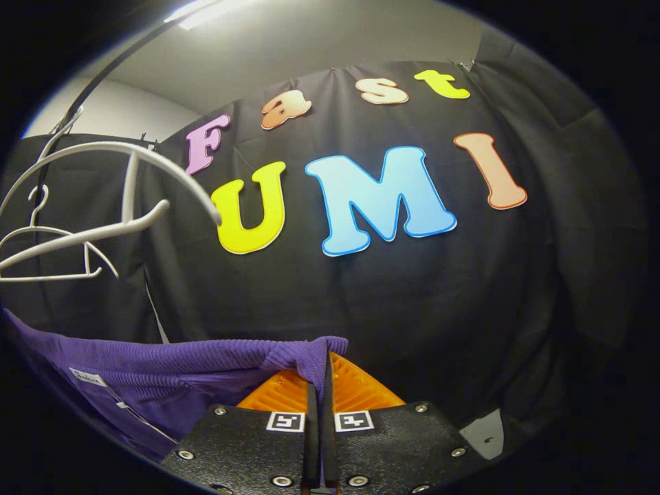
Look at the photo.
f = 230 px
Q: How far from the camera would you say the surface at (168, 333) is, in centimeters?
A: 63.8
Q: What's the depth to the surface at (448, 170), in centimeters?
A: 50.5
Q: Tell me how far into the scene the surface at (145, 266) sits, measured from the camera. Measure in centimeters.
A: 72.2
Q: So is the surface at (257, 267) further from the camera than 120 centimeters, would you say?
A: No
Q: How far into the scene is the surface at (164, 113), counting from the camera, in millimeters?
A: 1356
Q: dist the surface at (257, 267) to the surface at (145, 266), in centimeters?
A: 63.0
